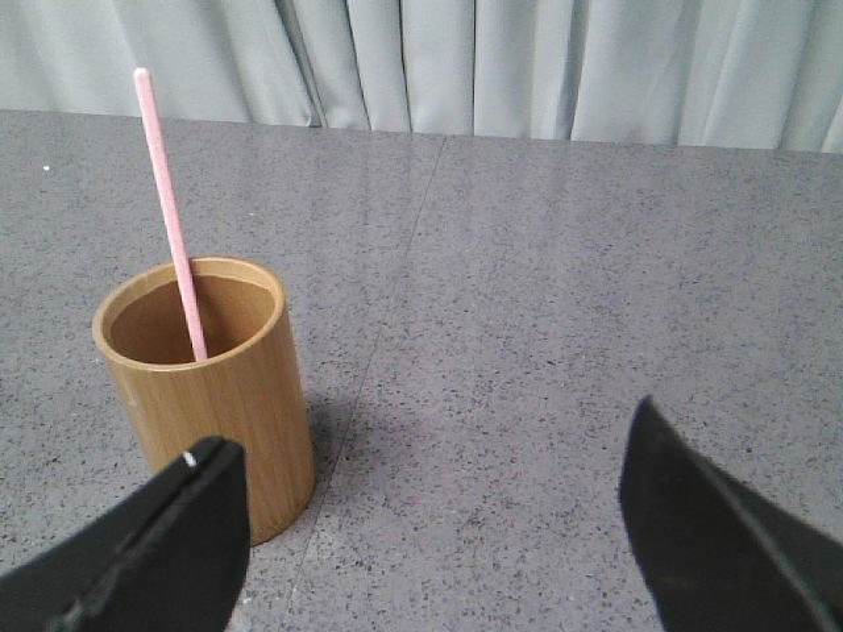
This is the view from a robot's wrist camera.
which direction should the gripper slide sideways so it gets closer to the cup? left
What displacement of the pale pink chopstick near [160, 170], in camera-frame left/right, up/down and forward/back, would make it coincide with the cup near [241, 395]? [cm] Round it. Count right and up and forward as positive. (4, -10, -2)
